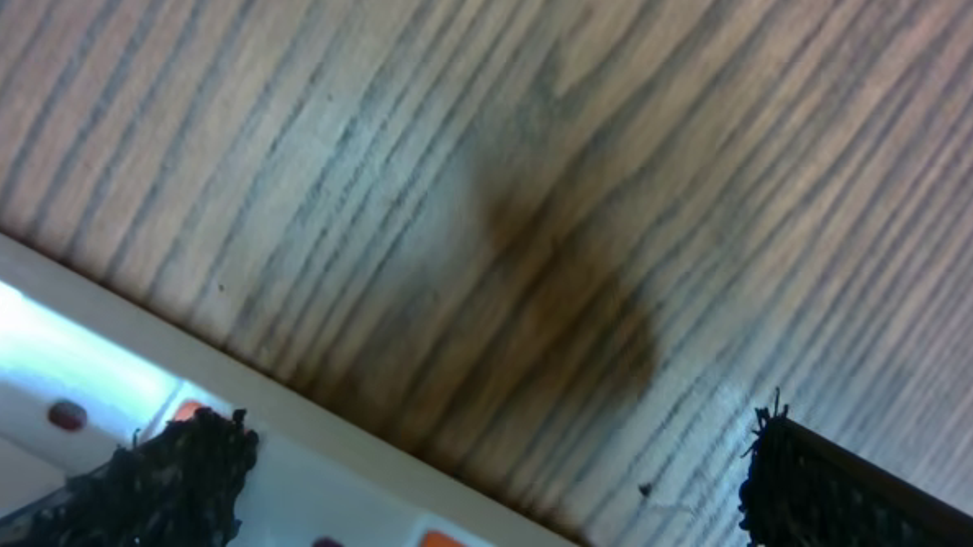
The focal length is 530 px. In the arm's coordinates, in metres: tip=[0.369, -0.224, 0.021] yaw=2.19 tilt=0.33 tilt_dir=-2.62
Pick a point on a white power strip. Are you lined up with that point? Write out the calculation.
White power strip: at (77, 349)
Going straight down, the gripper lands at: (497, 388)
Error right in the image ≈ -0.081 m
Error up in the image ≈ 0.014 m
Image right, in the arm's axes = (cos(yaw), sin(yaw)) = (cos(2.19), sin(2.19)) = (-0.580, 0.814)
Image up, in the arm's axes = (-sin(yaw), cos(yaw)) = (-0.814, -0.580)
Move = error right × image right + error up × image up = -0.081 × (-0.580, 0.814) + 0.014 × (-0.814, -0.580) = (0.036, -0.074) m
Target = tip + move = (0.369, -0.224) + (0.036, -0.074) = (0.405, -0.298) m
Distance to move = √(0.036² + (-0.074)²) = 0.082 m
Lined up (within 0.02 m)? 0.082 ≥ 0.02, so no
